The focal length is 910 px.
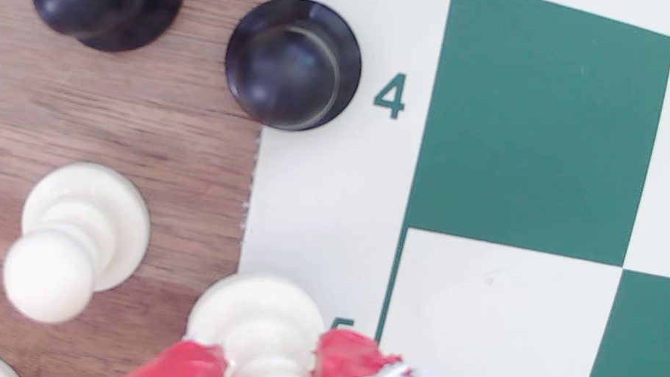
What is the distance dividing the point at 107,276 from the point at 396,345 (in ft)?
0.145

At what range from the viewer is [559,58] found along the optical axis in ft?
0.415

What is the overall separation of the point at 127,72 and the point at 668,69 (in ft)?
0.266

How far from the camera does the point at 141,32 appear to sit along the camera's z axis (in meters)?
0.120

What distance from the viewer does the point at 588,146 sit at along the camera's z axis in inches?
5.11

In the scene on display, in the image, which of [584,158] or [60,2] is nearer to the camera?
[60,2]

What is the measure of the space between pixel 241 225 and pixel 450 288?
0.106 feet

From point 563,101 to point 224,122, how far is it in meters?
0.050

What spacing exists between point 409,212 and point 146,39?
0.045 meters

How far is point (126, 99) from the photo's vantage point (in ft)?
0.412

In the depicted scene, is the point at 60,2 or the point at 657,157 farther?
the point at 657,157

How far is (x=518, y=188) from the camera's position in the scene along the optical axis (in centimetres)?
13.1

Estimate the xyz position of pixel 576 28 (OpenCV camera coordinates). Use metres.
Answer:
(0.036, -0.023, 0.126)

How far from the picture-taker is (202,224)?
5.13 inches

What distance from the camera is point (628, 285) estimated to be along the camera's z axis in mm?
136

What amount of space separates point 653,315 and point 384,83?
0.059 metres

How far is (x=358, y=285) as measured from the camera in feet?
0.434

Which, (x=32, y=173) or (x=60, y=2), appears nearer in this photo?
(x=60, y=2)

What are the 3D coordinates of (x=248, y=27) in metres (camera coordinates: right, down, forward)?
(-0.011, -0.021, 0.119)

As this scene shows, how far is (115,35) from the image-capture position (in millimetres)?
119

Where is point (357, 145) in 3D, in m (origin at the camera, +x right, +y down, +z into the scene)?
(0.003, -0.006, 0.128)
